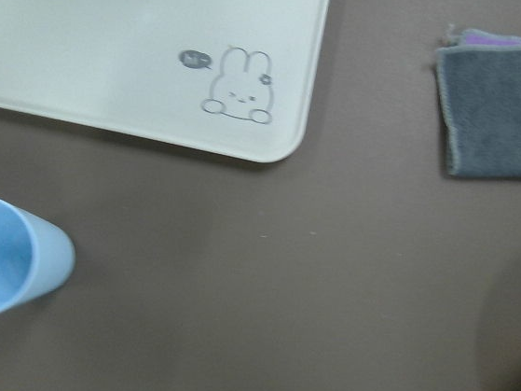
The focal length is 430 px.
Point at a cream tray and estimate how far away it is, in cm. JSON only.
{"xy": [141, 56], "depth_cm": 37.3}
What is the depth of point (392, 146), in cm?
37.3
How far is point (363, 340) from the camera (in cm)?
35.3
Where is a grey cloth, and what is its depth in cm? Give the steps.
Pixel: (509, 108)
Edges: (502, 35), (502, 177)
Size in the image = 177 - 35 = 142 px
Physical size ≈ 12.8 cm
Depth = focal length · physical size / size in the image = 430 · 12.8 / 142 = 38.8 cm
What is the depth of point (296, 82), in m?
0.375
